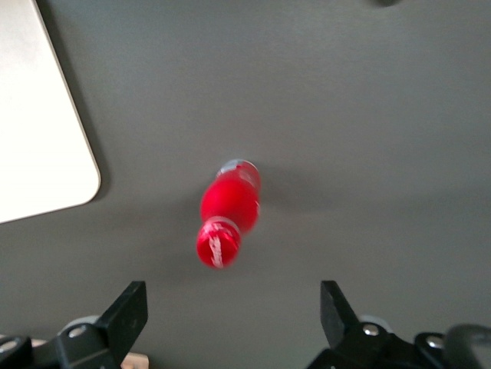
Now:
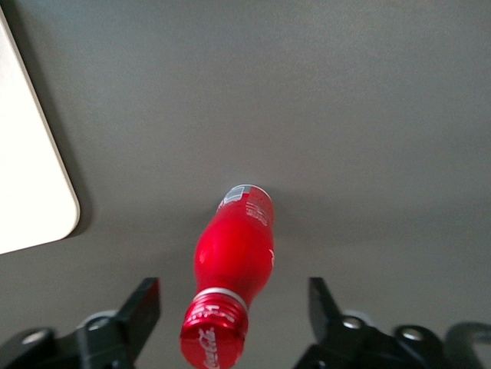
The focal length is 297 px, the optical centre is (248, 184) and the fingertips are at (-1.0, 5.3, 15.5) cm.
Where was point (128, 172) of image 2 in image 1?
[141, 148]
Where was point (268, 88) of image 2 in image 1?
[258, 81]
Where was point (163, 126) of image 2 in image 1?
[171, 110]
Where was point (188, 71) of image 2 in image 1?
[192, 66]
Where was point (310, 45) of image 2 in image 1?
[291, 47]
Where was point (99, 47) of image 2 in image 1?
[119, 43]
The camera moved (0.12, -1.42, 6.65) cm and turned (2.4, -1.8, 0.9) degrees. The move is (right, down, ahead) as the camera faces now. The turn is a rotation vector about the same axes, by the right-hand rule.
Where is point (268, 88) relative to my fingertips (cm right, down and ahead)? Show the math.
Match in image 1: (258, 81)
Lens distortion: small
With the camera's turn undone = (258, 81) rotated by (-2.4, 1.8, -0.9) degrees = (266, 94)
Parallax in y = 94 - 88 = 6 px, too small to triangulate
Depth ~ 26.5 cm
Right of the camera = (x - centre x) * depth / focal length = (268 - 248) * 26.5 / 297 = 1.8 cm
Down from the camera = (y - centre y) * depth / focal length = (88 - 184) * 26.5 / 297 = -8.6 cm
From the fingertips = (right, down, depth) - fingertips = (1.8, -8.6, 26.5) - (-1.0, 5.3, 15.5) = (2.8, -13.9, 11.0) cm
If I closed now, would that point be between the fingertips? no
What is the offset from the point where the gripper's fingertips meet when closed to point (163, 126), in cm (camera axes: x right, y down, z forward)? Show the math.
Match in image 1: (171, 110)
Lens distortion: small
With the camera's turn undone = (171, 110) rotated by (-2.4, 1.8, -0.9) degrees = (181, 125)
Parallax in x = 181 - 163 = 18 px
Pixels from centre = 181 - 248 = -67 px
Depth = (focal length * move right - pixels from centre * move ahead) / parallax = (297 * 0.12 - (-67) * 6.65) / 18 = (35.64 - (-445.55)) / 18 = 481.19 / 18 = 26.7 cm
Right of the camera = (x - centre x) * depth / focal length = (163 - 248) * 26.7 / 297 = -7.6 cm
Down from the camera = (y - centre y) * depth / focal length = (126 - 184) * 26.7 / 297 = -5.2 cm
From the fingertips = (right, down, depth) - fingertips = (-7.6, -5.2, 26.7) - (-1.0, 5.3, 15.5) = (-6.6, -10.5, 11.2) cm
If I closed now, would that point be between the fingertips? no
